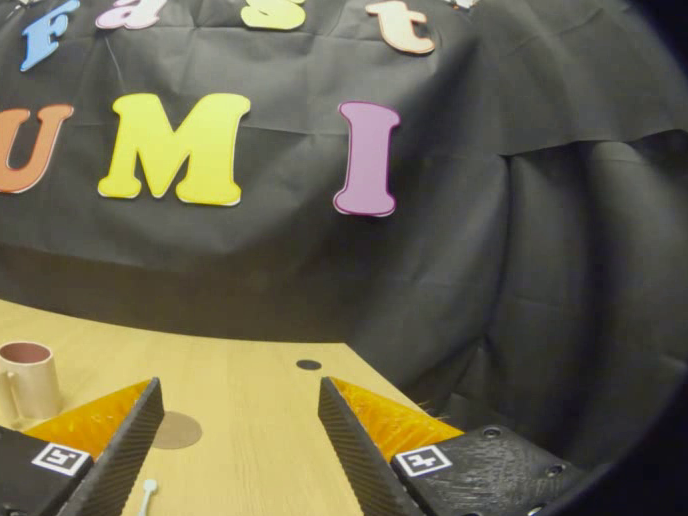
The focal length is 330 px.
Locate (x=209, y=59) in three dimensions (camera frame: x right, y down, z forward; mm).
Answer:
(-319, -616, 658)

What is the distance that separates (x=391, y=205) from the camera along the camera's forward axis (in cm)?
73.3

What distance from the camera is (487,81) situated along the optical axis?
0.741 m

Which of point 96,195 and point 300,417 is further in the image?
point 96,195

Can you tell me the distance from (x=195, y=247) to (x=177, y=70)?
55.5 cm

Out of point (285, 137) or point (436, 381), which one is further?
point (436, 381)

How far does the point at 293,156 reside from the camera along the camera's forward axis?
27.96 inches

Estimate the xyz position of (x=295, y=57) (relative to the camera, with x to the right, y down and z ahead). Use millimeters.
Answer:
(-87, -619, 717)

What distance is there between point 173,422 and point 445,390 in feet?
2.486

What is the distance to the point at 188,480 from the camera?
237mm

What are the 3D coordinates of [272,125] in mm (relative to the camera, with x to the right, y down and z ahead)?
(-155, -362, 700)

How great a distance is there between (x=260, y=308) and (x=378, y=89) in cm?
69.9

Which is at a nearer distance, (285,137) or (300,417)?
(300,417)

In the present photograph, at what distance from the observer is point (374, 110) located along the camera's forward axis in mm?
690

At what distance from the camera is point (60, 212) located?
571 mm

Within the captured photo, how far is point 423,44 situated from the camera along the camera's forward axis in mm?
738

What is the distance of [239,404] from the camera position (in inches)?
17.04

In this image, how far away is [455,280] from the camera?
0.783 meters

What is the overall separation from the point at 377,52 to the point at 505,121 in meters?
0.417

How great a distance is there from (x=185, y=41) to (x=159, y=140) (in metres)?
0.378

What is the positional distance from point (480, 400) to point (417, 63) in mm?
1055
